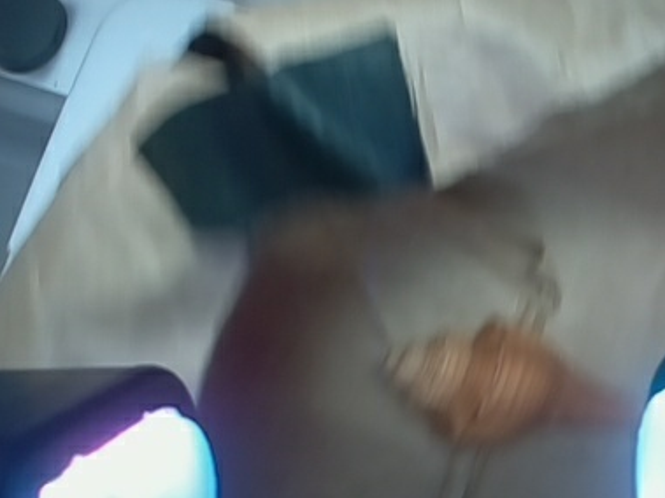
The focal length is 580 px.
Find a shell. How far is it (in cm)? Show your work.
Pixel: (495, 384)
Edge pixels: (492, 321), (511, 437)
Apparent size = sqrt((511 - 492)^2 + (437 - 321)^2) = 118 px
Real size: about 3.1 cm
Depth = focal length * real size / apparent size = 580 * 3.1 / 118 = 15.2 cm
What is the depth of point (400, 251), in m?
0.18
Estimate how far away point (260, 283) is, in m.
0.18
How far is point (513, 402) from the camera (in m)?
0.15
